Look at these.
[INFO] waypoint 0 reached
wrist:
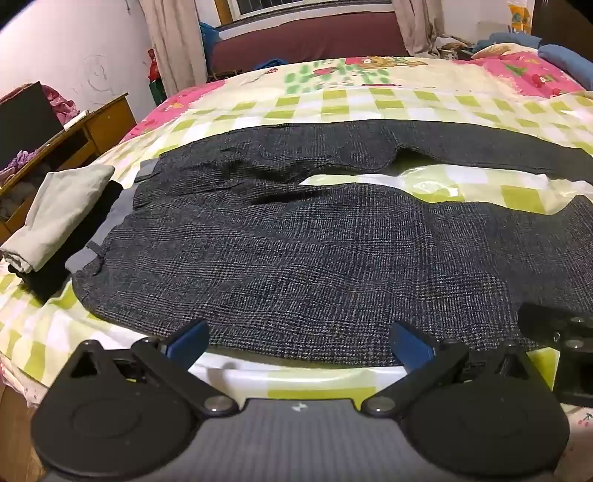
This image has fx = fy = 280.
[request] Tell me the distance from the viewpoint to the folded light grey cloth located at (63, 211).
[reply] 28.7 cm
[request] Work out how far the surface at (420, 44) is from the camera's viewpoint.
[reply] 144.2 cm
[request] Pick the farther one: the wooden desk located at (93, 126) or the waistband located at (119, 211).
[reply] The wooden desk
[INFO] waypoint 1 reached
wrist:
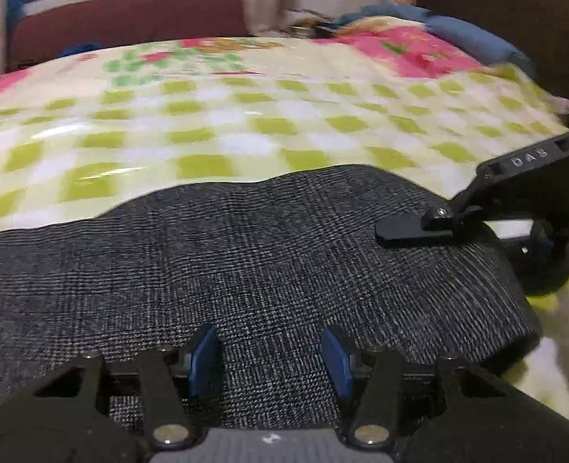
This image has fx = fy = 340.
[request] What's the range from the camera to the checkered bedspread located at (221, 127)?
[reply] 40.9 cm
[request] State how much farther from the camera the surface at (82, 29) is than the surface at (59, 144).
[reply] 118.5 cm
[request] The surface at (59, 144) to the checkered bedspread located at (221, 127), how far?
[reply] 20.8 cm
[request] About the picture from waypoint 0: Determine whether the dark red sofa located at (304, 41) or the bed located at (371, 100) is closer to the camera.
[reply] The bed
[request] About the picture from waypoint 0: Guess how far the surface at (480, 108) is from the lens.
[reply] 45.0 cm
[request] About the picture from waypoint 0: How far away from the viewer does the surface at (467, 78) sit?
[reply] 59.6 cm
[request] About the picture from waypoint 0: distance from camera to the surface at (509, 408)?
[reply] 4.3 cm
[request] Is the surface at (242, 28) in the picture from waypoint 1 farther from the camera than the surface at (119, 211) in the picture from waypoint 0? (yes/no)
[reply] Yes
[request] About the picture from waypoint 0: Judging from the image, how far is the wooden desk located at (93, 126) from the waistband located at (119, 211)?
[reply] 120.0 cm
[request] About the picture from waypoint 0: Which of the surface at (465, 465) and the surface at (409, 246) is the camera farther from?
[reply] The surface at (409, 246)
